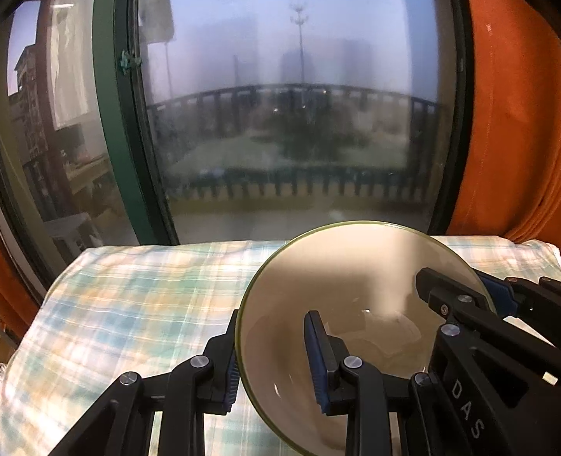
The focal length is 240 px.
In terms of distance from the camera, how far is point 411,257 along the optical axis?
0.414 ft

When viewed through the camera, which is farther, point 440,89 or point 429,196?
point 429,196

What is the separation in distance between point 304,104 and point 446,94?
341 mm

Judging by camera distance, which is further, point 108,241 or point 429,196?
point 108,241

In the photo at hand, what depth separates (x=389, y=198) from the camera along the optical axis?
55.3 centimetres

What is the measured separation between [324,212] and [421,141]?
0.303 m

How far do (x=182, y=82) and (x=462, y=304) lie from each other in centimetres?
55.9

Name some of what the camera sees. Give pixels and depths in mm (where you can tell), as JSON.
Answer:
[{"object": "pale plaid cloth", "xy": [135, 294], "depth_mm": 296}, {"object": "large green-framed window", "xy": [124, 138]}]

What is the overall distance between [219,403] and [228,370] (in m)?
0.014

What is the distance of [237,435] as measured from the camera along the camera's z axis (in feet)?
0.491

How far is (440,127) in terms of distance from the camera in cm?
43.7

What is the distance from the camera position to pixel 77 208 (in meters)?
0.653

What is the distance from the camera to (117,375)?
7.34 inches

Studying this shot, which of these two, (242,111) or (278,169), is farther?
(278,169)

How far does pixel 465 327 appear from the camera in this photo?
62mm

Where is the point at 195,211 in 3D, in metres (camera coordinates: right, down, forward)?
(-0.218, -0.046, 0.588)

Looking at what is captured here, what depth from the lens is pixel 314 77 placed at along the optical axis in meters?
0.412

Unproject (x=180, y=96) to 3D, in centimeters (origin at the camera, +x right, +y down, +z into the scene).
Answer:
(-21.2, -29.2, 42.9)
